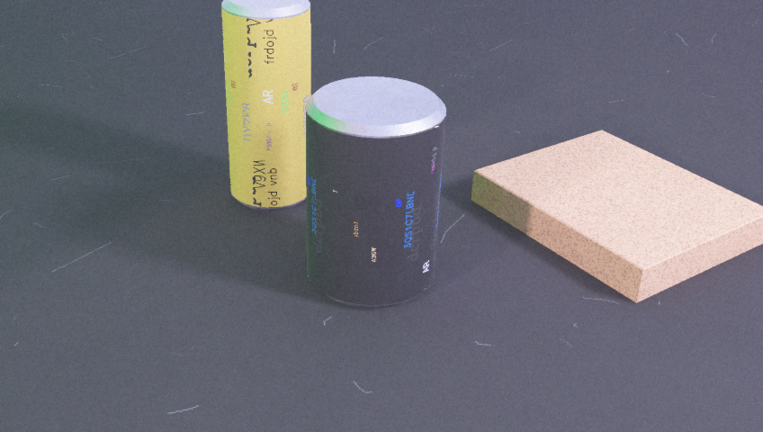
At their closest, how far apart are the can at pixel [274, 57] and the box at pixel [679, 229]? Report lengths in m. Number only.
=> 0.107
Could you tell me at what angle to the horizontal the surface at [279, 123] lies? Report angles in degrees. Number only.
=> 90
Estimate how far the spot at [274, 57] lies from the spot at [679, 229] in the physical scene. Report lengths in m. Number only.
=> 0.261
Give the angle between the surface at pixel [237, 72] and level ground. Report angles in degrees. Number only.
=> 90
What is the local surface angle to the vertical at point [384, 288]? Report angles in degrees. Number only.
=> 0
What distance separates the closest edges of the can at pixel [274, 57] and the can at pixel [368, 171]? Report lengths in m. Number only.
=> 0.053
